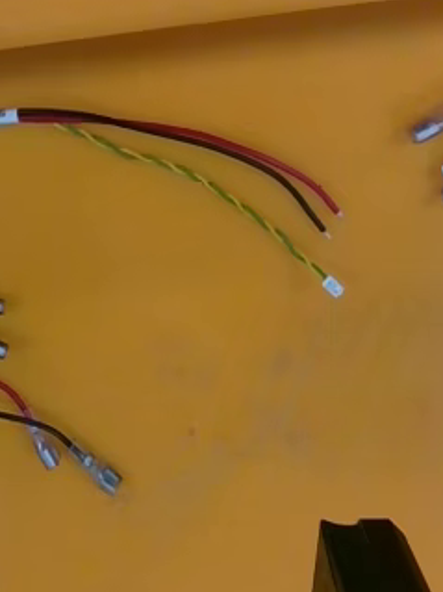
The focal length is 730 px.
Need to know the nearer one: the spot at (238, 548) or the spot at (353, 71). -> The nearer one is the spot at (353, 71).
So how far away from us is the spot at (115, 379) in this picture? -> I'd estimate 9.5 inches.
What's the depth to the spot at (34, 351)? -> Its depth is about 9.2 inches.
